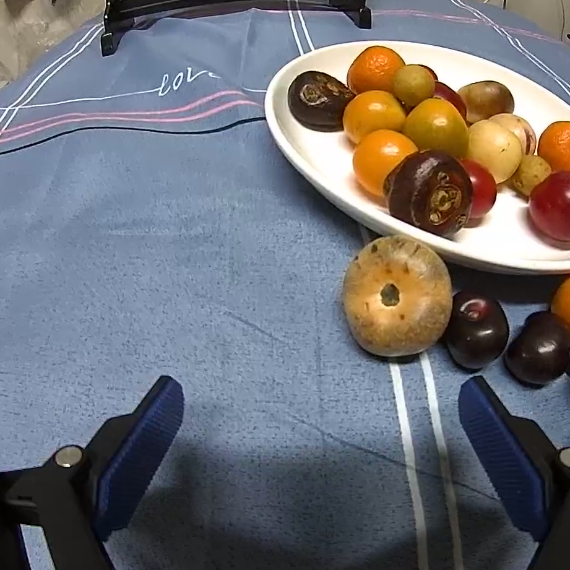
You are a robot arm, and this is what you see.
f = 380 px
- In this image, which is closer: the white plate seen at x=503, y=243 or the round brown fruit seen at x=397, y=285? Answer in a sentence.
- Between the white plate seen at x=503, y=243 and the round brown fruit seen at x=397, y=285, the one that comes first in depth is the round brown fruit.
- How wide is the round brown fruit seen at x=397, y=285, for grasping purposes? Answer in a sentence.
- A gripper closing on the round brown fruit seen at x=397, y=285 needs an opening of about 4.2cm.
